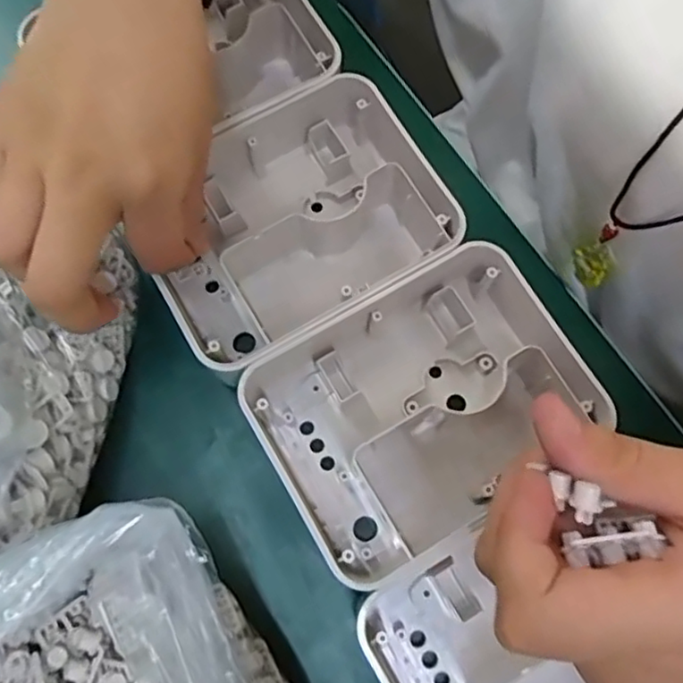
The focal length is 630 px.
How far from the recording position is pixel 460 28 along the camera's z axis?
0.963 ft

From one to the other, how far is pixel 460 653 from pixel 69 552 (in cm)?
16.0

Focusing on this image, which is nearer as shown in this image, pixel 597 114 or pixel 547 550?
pixel 547 550

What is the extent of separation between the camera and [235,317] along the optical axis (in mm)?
298

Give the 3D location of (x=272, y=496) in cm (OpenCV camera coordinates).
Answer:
(-3.1, 6.9, 28.1)

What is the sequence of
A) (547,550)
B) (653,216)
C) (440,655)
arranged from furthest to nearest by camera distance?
(440,655) → (653,216) → (547,550)

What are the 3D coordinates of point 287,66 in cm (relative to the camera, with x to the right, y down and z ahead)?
(-2.8, -14.3, 32.9)

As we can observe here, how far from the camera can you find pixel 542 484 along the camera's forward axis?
0.165 m

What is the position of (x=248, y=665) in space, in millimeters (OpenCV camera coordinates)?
(-32, 110, 215)

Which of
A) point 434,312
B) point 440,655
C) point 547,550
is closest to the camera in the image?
point 547,550

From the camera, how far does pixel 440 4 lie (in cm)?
29.7

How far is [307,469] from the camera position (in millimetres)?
277

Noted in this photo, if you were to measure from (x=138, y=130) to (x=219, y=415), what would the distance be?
0.444 feet

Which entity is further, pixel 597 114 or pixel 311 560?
pixel 311 560

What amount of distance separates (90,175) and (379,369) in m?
0.147

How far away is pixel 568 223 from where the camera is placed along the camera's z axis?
26.3 cm

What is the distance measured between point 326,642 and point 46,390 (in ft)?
0.497

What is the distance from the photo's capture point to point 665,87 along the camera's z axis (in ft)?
0.617

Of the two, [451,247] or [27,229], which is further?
[451,247]

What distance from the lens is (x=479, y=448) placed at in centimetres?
28.1

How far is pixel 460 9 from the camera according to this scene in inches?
11.32

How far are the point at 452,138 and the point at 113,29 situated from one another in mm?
287

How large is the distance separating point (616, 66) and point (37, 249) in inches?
7.59
